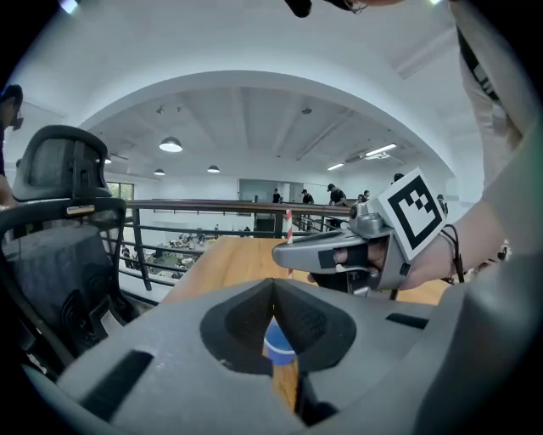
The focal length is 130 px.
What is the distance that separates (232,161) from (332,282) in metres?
6.655

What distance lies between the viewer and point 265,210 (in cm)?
96.7

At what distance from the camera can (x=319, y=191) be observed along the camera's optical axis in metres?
6.507

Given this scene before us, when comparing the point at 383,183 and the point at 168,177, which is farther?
the point at 168,177

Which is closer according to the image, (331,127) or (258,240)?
(258,240)

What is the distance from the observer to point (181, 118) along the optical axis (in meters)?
2.950

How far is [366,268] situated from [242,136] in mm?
5709

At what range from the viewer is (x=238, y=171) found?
6.000 m

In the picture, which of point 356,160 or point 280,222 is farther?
point 356,160

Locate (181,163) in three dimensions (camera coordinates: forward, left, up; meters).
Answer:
(5.484, 4.565, 2.744)

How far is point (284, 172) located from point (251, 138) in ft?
7.619

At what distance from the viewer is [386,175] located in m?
4.227

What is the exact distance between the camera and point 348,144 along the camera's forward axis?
422.7 cm

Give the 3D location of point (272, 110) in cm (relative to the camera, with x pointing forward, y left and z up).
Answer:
(311.4, -3.8, 311.3)

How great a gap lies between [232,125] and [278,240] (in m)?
4.707

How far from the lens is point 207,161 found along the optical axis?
5692mm

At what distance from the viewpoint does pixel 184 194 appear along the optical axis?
19.501 ft

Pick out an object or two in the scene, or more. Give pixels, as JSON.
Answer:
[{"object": "straw", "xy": [289, 223]}, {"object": "cup", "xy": [278, 343]}]
